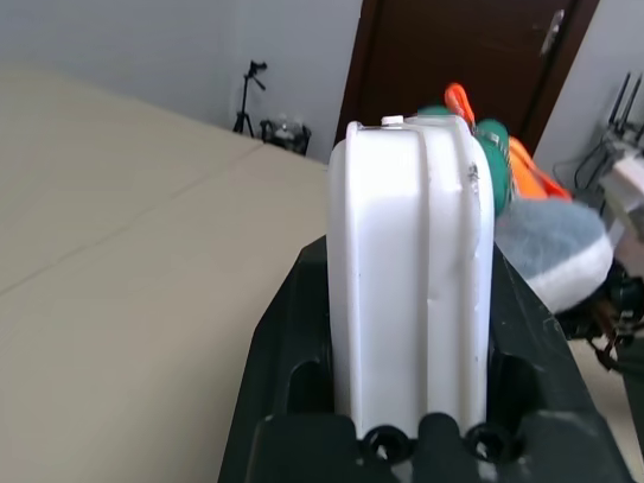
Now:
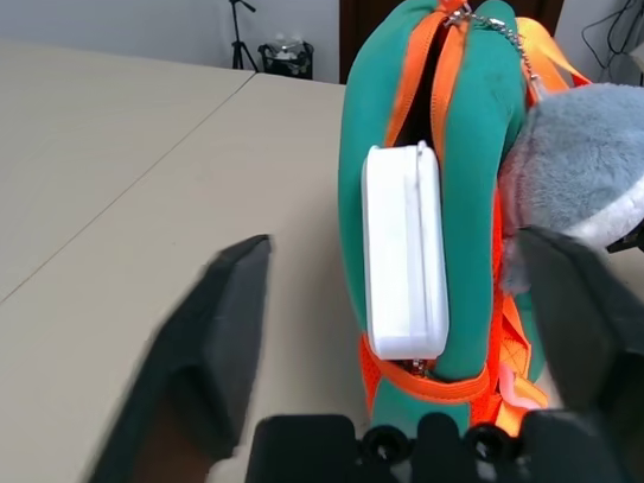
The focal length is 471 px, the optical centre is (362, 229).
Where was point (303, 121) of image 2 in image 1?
[300, 192]
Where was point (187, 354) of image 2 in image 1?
on the gripper
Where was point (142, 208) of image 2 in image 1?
[144, 238]
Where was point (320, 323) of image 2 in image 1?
hidden
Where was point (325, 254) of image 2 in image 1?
hidden
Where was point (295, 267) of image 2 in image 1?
hidden
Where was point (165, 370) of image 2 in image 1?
on the gripper
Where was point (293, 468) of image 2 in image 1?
on the gripper
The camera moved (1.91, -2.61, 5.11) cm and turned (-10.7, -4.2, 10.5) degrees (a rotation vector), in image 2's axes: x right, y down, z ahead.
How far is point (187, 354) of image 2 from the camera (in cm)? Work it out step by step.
In image 1: it moves with the camera, so can't triangulate
Depth: about 7.9 cm
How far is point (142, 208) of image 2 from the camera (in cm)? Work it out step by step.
In image 1: (144, 238)
Lens distortion: small
Without the rotation = (144, 238) rotated by (10.7, 4.2, -10.5) degrees = (181, 187)
Parallax in x = 181 - 142 = 39 px
Pixels from centre = 181 - 362 = -181 px
Depth = (focal length * move right - pixels from centre * move ahead) / parallax = (471 * 1.91 - (-181) * 5.11) / 39 = (899.61 - (-924.91)) / 39 = 1824.52 / 39 = 46.8 cm
